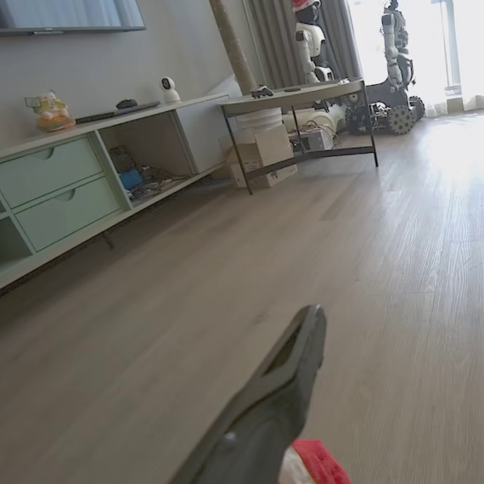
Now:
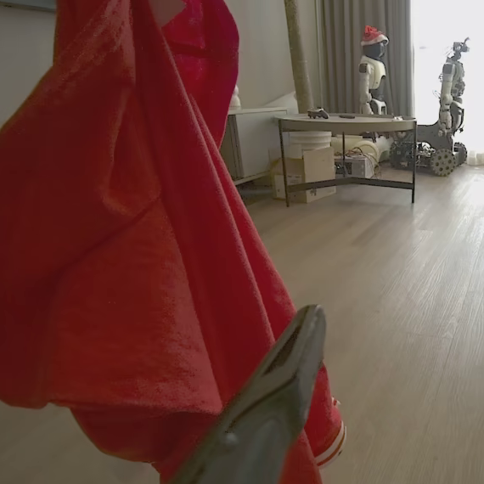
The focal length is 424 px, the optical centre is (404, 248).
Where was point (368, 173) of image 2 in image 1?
[327, 145]
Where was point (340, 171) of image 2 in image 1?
[298, 148]
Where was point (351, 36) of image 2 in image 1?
[280, 4]
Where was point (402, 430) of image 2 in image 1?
[398, 388]
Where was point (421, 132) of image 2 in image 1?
[373, 92]
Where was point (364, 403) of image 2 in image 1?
[357, 370]
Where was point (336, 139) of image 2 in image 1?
[287, 116]
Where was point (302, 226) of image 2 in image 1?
[270, 210]
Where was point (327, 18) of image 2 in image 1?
out of view
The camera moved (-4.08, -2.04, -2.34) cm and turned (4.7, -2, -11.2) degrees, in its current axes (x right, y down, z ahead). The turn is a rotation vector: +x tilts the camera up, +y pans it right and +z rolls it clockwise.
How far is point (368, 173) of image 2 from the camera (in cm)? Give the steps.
Same point in image 1: (327, 145)
Lens distortion: small
Corrected for the turn = (327, 145) rotated by (-4.7, 2, 11.2) degrees = (361, 170)
Parallax in x = 361 - 368 = -7 px, too small to triangulate
Estimated depth ≈ 306.9 cm
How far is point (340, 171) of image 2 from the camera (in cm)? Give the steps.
Same point in image 1: (298, 148)
Lens distortion: small
Corrected for the turn = (298, 148) rotated by (-4.7, 2, 11.2) degrees = (333, 168)
Parallax in x = 333 - 340 = -7 px, too small to triangulate
Estimated depth ≈ 290.1 cm
